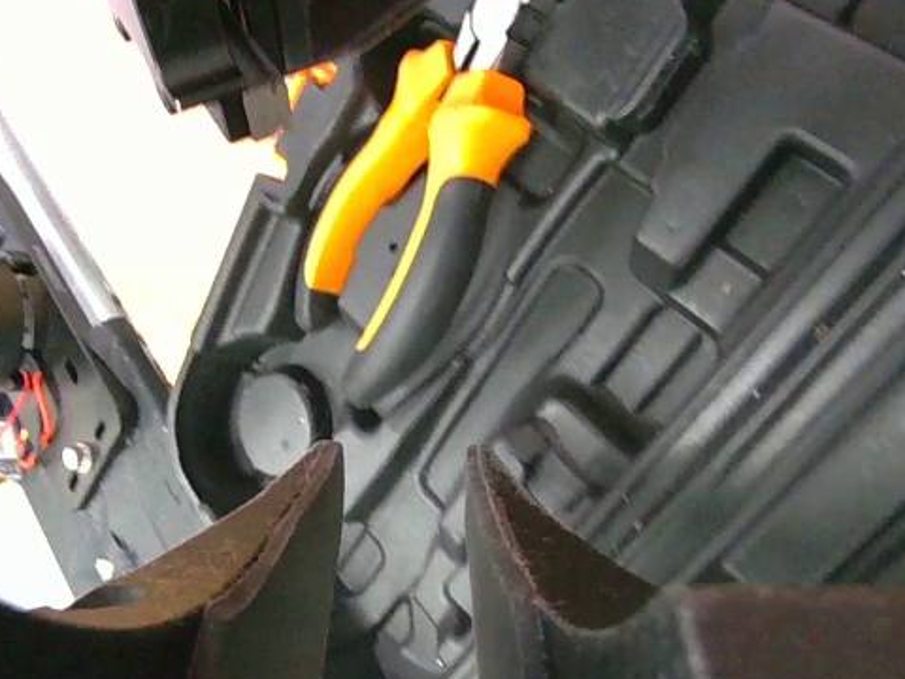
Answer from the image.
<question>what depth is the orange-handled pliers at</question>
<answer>19.1 centimetres</answer>
